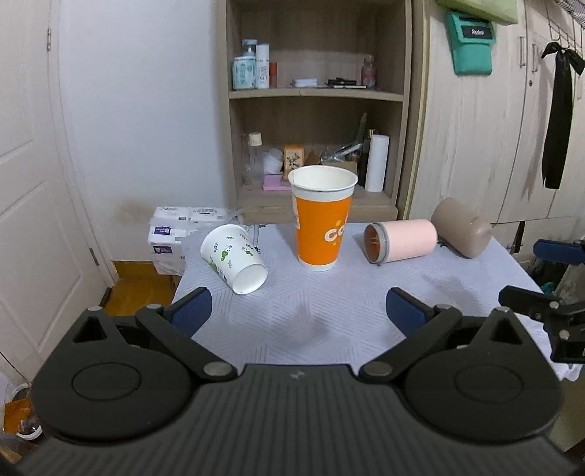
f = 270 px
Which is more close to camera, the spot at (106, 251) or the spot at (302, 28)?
The spot at (302, 28) is closer.

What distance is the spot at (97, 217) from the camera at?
It's roughly 1.146 meters from the lens.

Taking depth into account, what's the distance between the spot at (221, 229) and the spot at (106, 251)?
That's roughly 1.293 meters.

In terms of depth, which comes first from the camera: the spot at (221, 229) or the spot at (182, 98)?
That's the spot at (221, 229).

